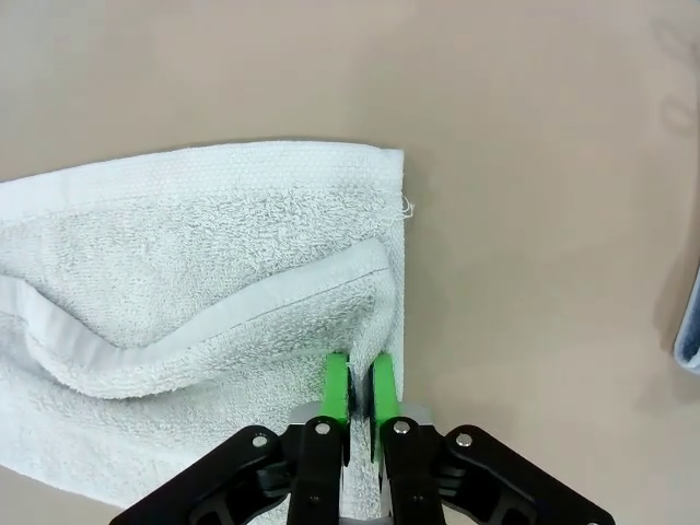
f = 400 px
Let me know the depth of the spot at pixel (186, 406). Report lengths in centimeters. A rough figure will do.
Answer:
Approximately 15 cm.
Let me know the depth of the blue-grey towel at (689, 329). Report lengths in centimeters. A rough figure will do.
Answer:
Approximately 15 cm.
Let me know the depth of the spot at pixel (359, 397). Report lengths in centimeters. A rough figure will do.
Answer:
Approximately 14 cm.
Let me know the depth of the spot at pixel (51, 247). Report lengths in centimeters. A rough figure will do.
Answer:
Approximately 14 cm.
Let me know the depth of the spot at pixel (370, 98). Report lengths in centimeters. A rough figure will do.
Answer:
Approximately 13 cm.
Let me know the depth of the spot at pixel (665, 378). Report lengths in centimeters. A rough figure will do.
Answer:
Approximately 17 cm.
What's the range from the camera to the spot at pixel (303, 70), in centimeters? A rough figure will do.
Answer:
Approximately 13 cm.
